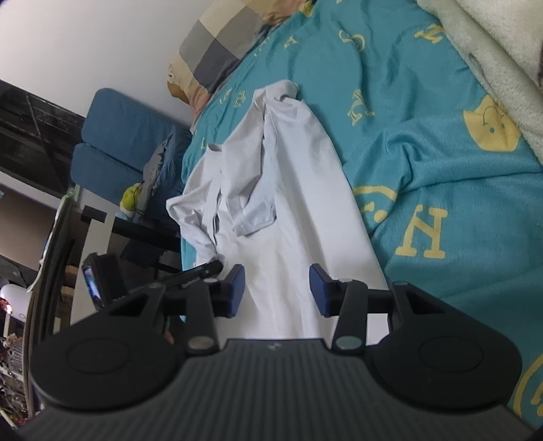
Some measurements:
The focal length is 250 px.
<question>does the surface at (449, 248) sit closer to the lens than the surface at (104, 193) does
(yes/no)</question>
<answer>yes</answer>
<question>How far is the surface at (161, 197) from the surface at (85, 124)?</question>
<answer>~0.727 meters</answer>
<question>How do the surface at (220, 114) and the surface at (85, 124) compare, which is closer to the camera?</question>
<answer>the surface at (220, 114)</answer>
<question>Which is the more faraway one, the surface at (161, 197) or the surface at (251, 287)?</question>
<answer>the surface at (161, 197)</answer>
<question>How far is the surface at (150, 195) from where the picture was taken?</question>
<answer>~1.050 meters</answer>
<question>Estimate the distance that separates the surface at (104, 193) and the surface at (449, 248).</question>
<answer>~1.766 meters</answer>
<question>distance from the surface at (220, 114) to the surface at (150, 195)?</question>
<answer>~0.582 meters</answer>
